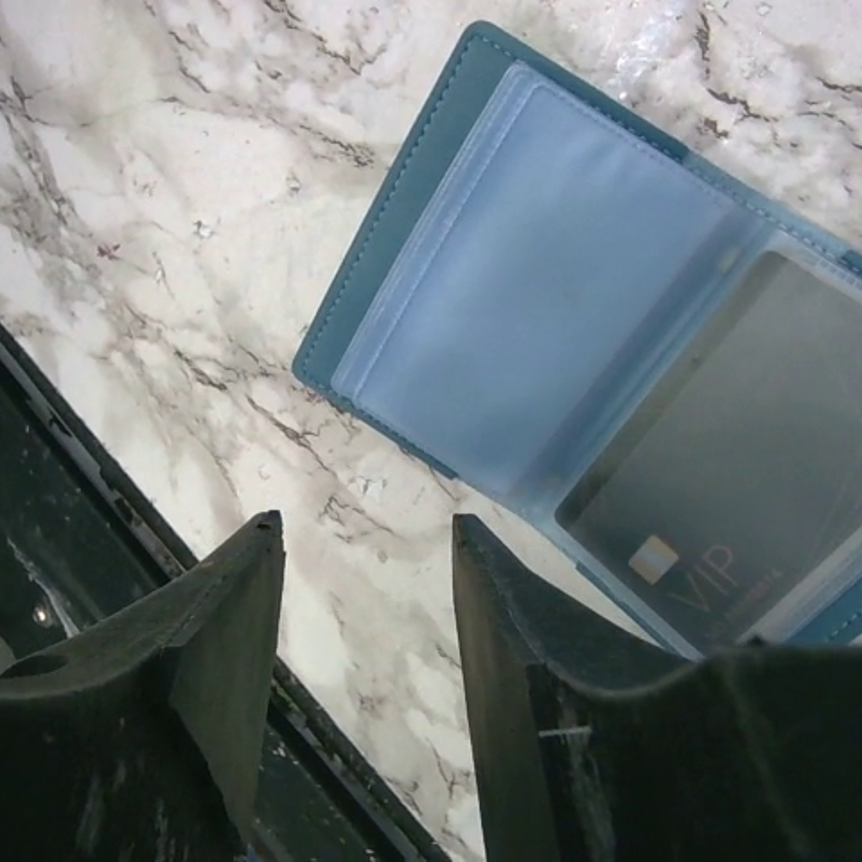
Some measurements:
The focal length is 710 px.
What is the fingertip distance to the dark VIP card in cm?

Approximately 9.4 cm.

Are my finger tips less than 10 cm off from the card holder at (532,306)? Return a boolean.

True

